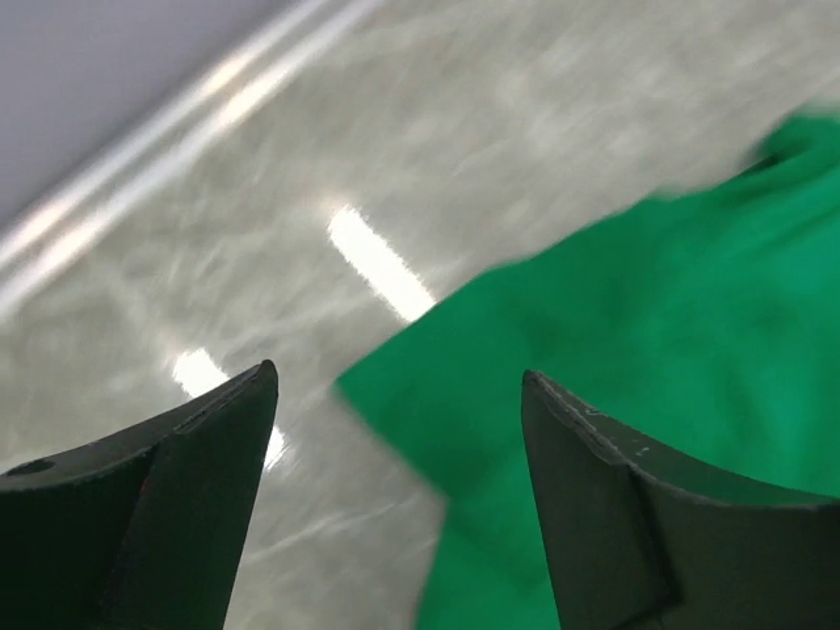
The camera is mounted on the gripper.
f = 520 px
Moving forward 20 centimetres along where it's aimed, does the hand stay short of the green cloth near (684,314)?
No.
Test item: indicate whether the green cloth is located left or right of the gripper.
Right.
